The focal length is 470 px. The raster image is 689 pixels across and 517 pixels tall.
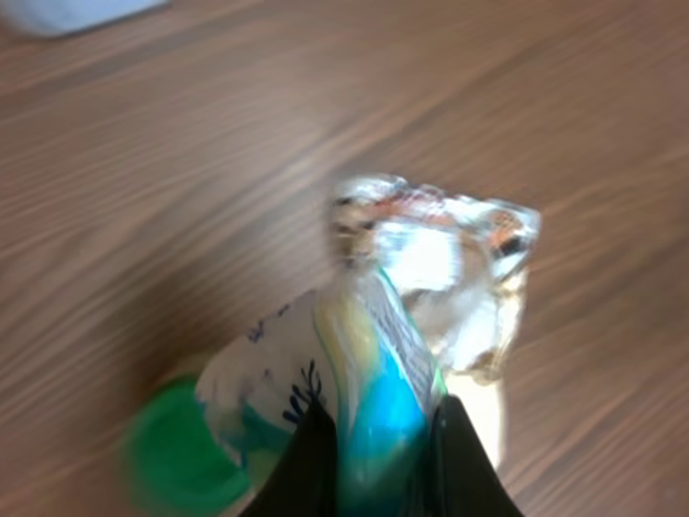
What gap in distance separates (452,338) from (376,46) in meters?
0.210

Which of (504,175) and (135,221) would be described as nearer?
(135,221)

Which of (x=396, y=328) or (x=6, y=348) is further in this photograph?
(x=6, y=348)

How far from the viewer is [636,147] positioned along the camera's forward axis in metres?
0.368

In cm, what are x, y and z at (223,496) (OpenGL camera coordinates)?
(-5.9, -11.5, -22.6)

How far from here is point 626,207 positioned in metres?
0.366

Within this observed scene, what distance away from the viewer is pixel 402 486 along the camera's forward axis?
0.257 ft

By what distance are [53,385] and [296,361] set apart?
263 millimetres

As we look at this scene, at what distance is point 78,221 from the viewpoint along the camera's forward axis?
29.2 cm

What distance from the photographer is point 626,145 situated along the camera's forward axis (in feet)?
1.200

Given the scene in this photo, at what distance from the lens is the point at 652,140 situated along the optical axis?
371mm

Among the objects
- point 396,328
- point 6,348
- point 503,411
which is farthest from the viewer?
point 503,411

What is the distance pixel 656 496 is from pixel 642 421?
6.4 cm

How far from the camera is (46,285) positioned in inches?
11.37

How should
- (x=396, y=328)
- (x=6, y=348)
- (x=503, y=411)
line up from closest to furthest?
(x=396, y=328)
(x=6, y=348)
(x=503, y=411)

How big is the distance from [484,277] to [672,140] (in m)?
0.213

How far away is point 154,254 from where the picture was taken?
30.0 cm

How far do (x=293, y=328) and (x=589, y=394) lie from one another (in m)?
0.344

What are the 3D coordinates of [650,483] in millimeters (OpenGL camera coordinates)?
(250, -184, -369)

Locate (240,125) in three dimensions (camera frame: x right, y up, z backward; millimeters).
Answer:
(-69, 88, -311)

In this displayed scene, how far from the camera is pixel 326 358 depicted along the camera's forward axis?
0.088m

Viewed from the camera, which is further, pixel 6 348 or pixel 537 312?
pixel 537 312

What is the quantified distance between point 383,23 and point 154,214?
0.206 meters
